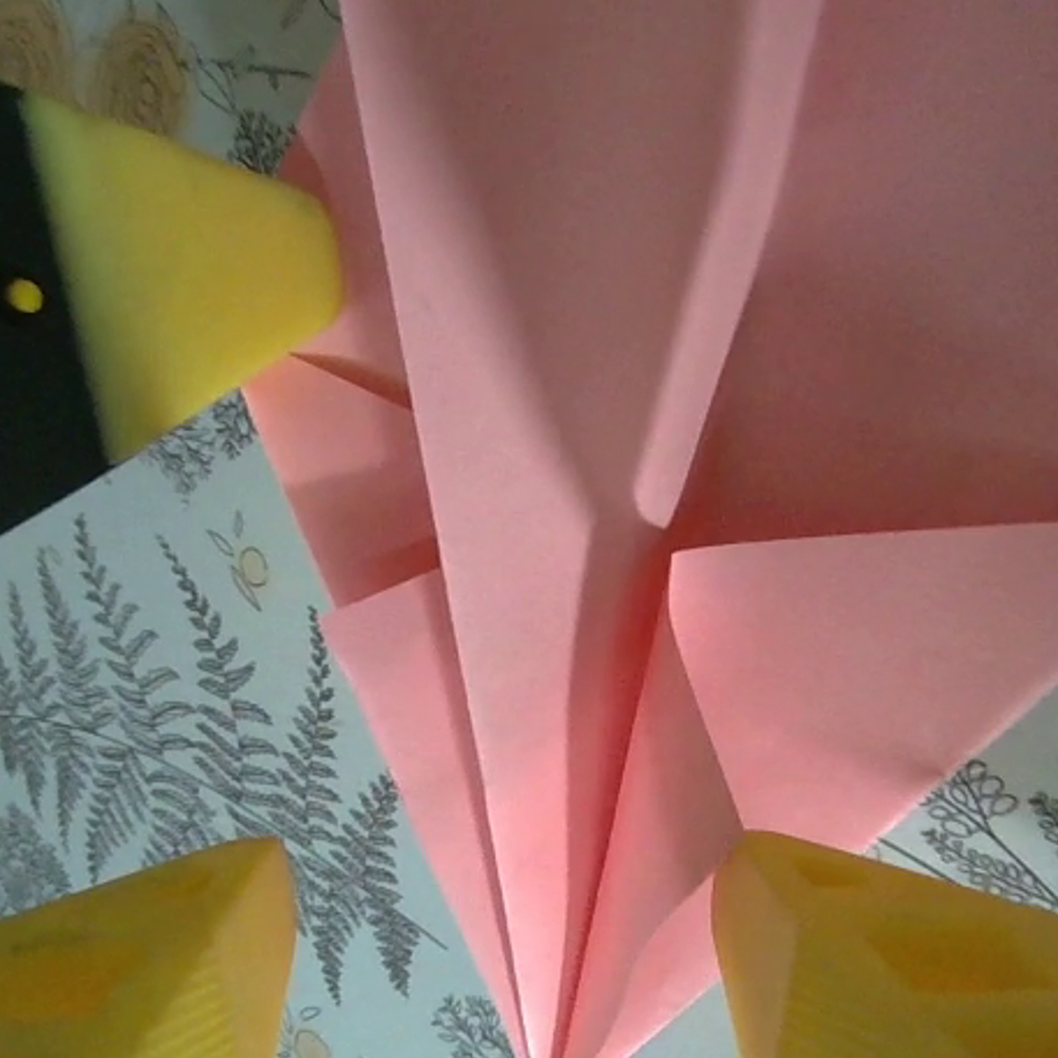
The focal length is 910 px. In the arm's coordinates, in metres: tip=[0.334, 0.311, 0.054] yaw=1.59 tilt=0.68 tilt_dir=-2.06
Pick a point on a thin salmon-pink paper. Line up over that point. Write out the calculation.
Thin salmon-pink paper: pixel (755, 417)
Spot straight below the gripper: (626, 787)
Offset right in the picture ~ 0.014 m
Offset up in the picture ~ 0.047 m
Picture right, in the arm's axes = (cos(yaw), sin(yaw)) = (cos(1.59), sin(1.59)) = (-0.019, 1.000)
Picture up, in the arm's axes = (-sin(yaw), cos(yaw)) = (-1.000, -0.019)
Move = offset right * picture right + offset up * picture up = 0.014 * (-0.019, 1.000) + 0.047 * (-1.000, -0.019) = (-0.047, 0.013) m
New position = tip + move = (0.334, 0.311) + (-0.047, 0.013) = (0.287, 0.324) m
Distance to move = sqrt((-0.047)**2 + 0.013**2) = 0.049 m
Already lined up (within 0.02 m)? 0.049 >= 0.02, so no
